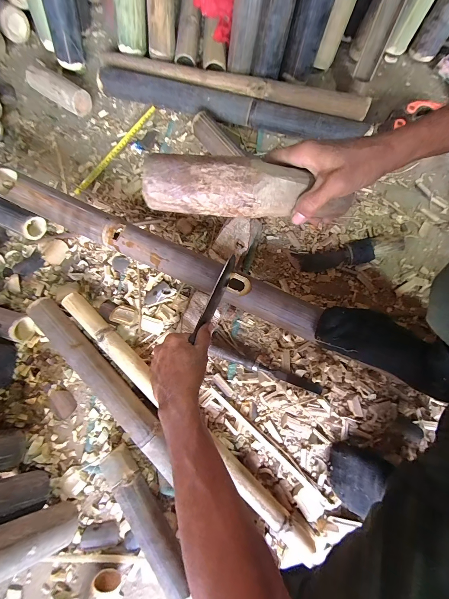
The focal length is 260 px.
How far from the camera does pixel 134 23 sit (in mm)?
595

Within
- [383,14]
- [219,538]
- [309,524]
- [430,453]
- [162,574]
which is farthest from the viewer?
[383,14]

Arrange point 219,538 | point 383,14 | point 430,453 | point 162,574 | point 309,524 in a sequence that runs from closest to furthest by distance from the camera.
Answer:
point 219,538 < point 430,453 < point 162,574 < point 309,524 < point 383,14

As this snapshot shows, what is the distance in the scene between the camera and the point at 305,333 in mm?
478

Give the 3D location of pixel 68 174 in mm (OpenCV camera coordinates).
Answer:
(-382, -306, 636)

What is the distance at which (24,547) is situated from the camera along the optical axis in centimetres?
40.7

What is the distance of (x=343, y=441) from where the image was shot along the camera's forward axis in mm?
513

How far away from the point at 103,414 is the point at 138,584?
0.309m

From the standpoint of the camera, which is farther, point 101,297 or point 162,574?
point 101,297

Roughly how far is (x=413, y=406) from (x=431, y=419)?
3.8cm

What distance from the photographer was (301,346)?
546mm

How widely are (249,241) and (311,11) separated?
472 mm

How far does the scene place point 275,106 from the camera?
1.957 feet

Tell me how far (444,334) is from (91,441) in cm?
62.5

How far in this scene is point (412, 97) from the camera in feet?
2.170

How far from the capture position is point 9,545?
1.299 feet

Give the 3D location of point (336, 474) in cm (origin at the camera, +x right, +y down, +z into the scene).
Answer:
(21.1, 33.0, 49.1)

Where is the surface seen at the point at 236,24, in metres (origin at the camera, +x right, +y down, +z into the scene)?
(0.026, -0.579, 0.548)

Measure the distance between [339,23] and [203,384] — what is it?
0.859m

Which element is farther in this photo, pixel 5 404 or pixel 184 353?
pixel 5 404

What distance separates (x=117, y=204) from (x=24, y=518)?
62.8 centimetres

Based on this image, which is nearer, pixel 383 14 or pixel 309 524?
pixel 309 524

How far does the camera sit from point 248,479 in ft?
1.570
